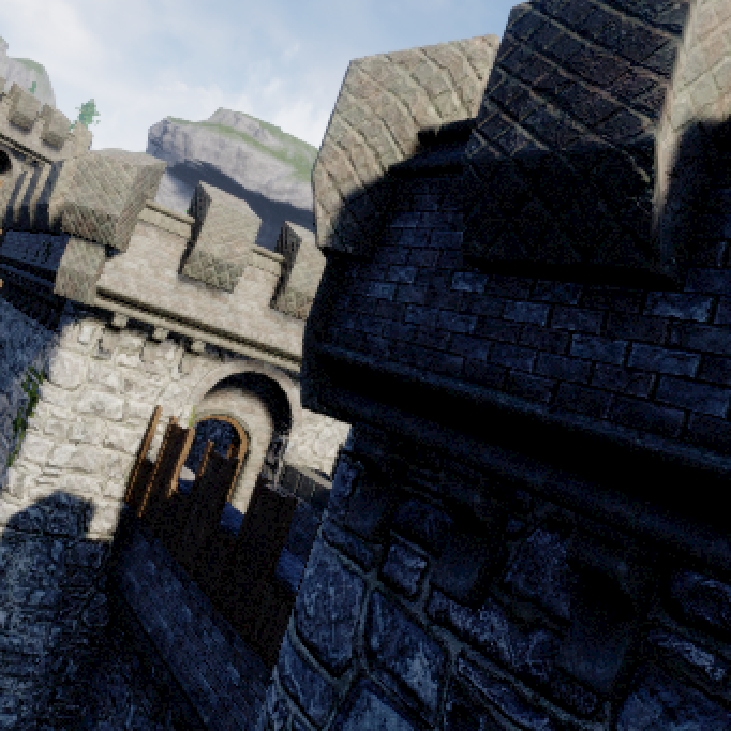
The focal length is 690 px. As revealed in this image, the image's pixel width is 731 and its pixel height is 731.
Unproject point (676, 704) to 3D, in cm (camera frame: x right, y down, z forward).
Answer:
(150, 163, 397)

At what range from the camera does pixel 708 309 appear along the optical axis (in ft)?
12.3

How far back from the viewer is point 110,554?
15866mm

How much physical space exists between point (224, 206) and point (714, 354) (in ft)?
41.6

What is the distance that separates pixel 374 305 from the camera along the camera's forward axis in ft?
18.9

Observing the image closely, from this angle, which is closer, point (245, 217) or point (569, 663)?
point (569, 663)

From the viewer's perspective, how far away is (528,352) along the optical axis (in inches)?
177

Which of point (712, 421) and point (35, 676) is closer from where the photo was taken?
point (712, 421)

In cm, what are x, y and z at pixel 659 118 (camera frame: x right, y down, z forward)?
(147, -128, 357)

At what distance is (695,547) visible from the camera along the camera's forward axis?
11.9 feet

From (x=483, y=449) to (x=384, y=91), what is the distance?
330 cm

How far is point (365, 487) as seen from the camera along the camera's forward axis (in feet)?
19.1

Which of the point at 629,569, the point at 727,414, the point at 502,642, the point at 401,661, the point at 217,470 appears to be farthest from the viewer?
the point at 217,470

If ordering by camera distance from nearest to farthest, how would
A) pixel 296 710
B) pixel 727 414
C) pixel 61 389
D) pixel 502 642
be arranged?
pixel 727 414 → pixel 502 642 → pixel 296 710 → pixel 61 389

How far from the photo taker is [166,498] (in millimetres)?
13977

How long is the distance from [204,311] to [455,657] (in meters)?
11.9

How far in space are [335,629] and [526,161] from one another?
3.91 metres

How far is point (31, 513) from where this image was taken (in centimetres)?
1457

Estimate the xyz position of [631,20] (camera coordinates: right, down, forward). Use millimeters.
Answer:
(1479, -1956, 3830)

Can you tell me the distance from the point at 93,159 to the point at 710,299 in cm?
1297

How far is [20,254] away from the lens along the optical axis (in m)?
18.5

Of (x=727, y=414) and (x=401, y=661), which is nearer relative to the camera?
(x=727, y=414)

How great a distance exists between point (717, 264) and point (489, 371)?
1470mm
